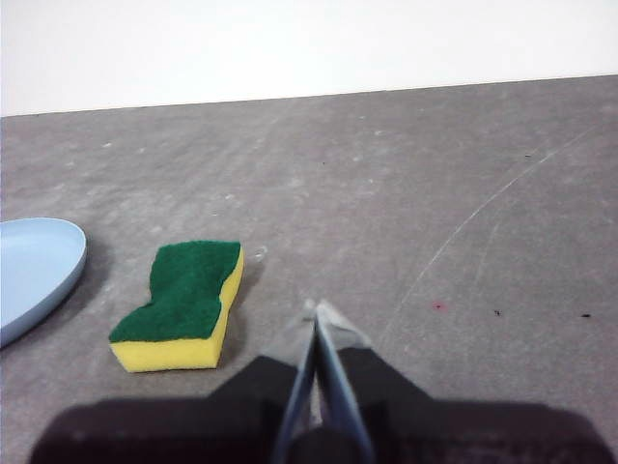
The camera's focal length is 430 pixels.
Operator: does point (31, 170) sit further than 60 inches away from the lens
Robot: No.
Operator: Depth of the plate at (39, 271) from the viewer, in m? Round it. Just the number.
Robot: 0.40
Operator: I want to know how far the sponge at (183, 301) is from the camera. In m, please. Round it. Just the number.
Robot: 0.30
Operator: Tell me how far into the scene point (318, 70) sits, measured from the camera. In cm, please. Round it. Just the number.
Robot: 75
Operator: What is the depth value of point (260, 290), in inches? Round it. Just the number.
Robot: 14
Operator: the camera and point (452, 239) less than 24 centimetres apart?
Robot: No.
